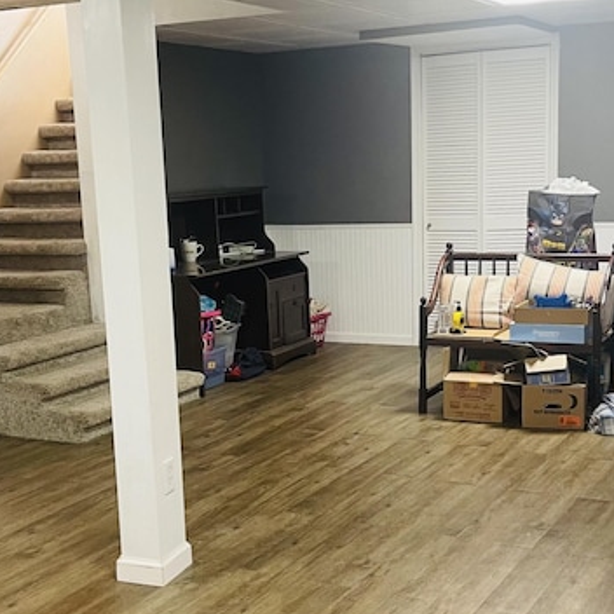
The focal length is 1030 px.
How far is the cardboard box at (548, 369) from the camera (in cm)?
560.9
